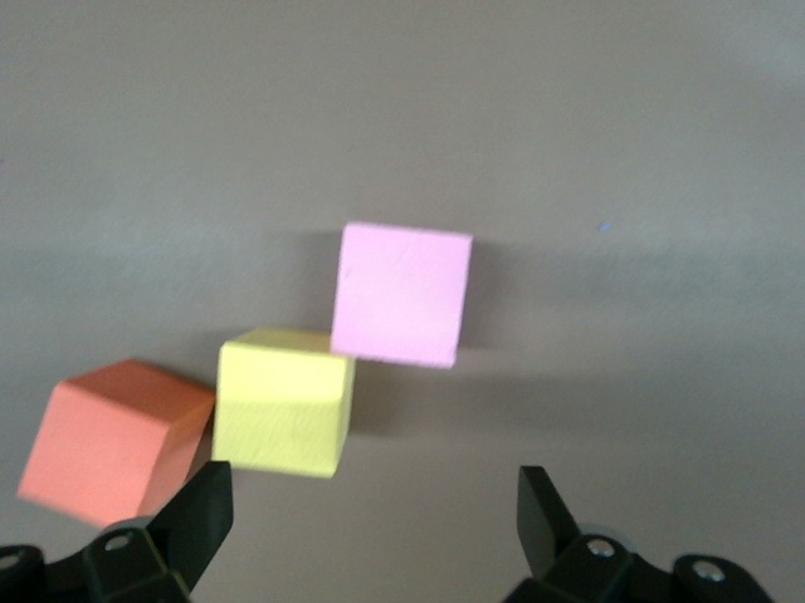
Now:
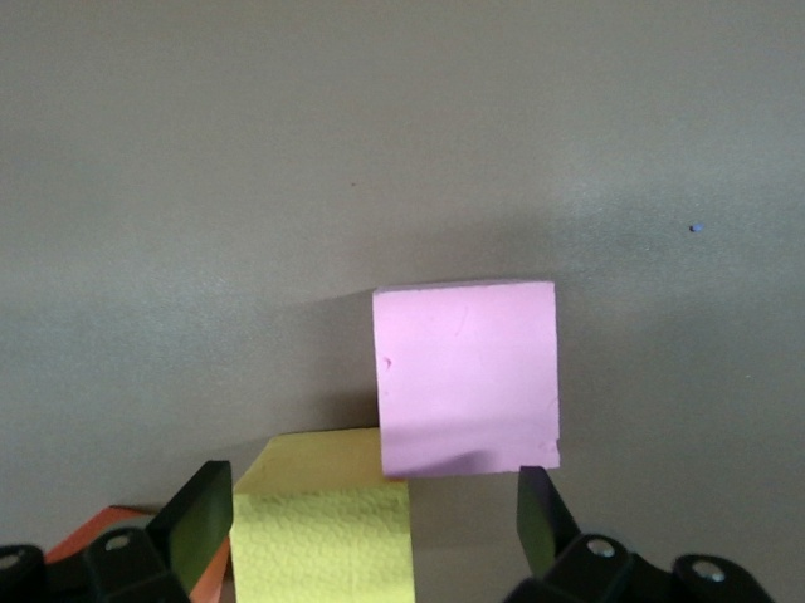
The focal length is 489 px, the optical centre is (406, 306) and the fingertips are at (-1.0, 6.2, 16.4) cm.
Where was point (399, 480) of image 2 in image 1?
[341, 354]
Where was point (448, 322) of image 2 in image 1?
[393, 253]
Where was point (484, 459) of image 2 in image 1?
[402, 350]
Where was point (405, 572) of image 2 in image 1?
[337, 420]
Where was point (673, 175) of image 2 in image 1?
[596, 182]
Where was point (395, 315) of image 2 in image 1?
[357, 243]
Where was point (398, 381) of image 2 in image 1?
[352, 288]
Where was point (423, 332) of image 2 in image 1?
[374, 257]
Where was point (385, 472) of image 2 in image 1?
[332, 349]
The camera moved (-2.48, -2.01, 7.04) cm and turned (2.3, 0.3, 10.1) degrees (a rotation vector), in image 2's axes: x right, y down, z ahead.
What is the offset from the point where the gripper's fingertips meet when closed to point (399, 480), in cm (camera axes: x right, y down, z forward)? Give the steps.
Match in image 1: (341, 354)
Lens distortion: small
Corrected for the turn = (341, 354) rotated by (-2.3, -0.3, -10.1) degrees = (349, 385)
Disparity in y = 385 - 480 = -95 px
Pixels from centre = 385 - 306 = 79 px
Depth = (focal length × move down - pixels from centre × move ahead) / disparity = (489 × (-2.01) - 79 × 7.04) / (-95) = (-982.89 - 556.16) / (-95) = -1539.05 / (-95) = 16.2 cm
Right of the camera = (x - centre x) × depth / focal length = (399 - 406) × 16.2 / 489 = -0.2 cm
Down from the camera = (y - centre y) × depth / focal length = (480 - 306) × 16.2 / 489 = 5.8 cm
From the fingertips = (right, down, depth) - fingertips = (-0.2, 5.8, 16.2) - (-1.0, 6.2, 16.4) = (0.8, -0.4, -0.2) cm
Between the fingers? yes
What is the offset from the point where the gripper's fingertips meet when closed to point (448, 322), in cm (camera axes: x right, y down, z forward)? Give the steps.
Match in image 1: (393, 253)
Lens distortion: small
Corrected for the turn = (393, 253) rotated by (-2.3, -0.3, -10.1) degrees = (383, 276)
Disparity in x = 383 - 448 = -65 px
Pixels from centre = 383 - 406 = -23 px
Depth = (focal length × move right - pixels from centre × move ahead) / disparity = (489 × (-2.48) - (-23) × 7.04) / (-65) = (-1212.72 - (-161.92)) / (-65) = -1050.8 / (-65) = 16.2 cm
Right of the camera = (x - centre x) × depth / focal length = (448 - 406) × 16.2 / 489 = 1.4 cm
Down from the camera = (y - centre y) × depth / focal length = (322 - 306) × 16.2 / 489 = 0.5 cm
From the fingertips = (right, down, depth) - fingertips = (1.4, 0.5, 16.2) - (-1.0, 6.2, 16.4) = (2.4, -5.7, -0.2) cm
Between the fingers? no
